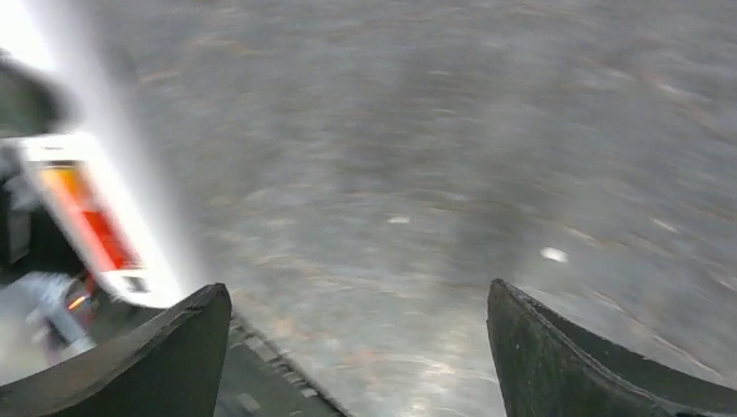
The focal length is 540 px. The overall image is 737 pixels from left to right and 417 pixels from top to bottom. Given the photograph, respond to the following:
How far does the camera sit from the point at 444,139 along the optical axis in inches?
13.27

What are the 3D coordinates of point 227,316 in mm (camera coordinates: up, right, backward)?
(-30, -38, -146)

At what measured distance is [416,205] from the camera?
1.111 ft

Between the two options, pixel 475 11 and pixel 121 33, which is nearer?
pixel 475 11

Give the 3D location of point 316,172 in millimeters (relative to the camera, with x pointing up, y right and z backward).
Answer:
(25, -37, -384)

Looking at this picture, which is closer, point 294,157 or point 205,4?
point 294,157

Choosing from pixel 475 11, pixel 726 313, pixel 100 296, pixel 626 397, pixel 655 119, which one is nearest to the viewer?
pixel 626 397

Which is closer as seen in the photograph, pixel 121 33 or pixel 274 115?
pixel 274 115

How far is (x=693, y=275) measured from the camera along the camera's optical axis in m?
0.256

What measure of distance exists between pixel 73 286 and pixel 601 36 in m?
0.482

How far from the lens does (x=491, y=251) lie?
30.9cm

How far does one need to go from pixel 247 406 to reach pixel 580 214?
25.8cm

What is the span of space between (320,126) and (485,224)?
14.4 centimetres

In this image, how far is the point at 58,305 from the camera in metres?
0.518

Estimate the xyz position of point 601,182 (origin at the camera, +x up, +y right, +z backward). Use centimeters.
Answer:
(1.3, 12.2, -28.5)

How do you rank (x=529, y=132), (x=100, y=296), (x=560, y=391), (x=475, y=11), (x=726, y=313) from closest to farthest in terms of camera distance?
1. (x=560, y=391)
2. (x=726, y=313)
3. (x=529, y=132)
4. (x=475, y=11)
5. (x=100, y=296)

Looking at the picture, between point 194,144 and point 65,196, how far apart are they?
0.299 meters

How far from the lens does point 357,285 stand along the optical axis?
351mm

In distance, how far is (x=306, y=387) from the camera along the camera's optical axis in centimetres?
35.7

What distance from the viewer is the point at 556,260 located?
29.0cm

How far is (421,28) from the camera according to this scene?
0.359 m

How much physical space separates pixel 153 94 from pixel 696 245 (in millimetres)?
446

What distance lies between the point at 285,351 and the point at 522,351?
0.919 ft
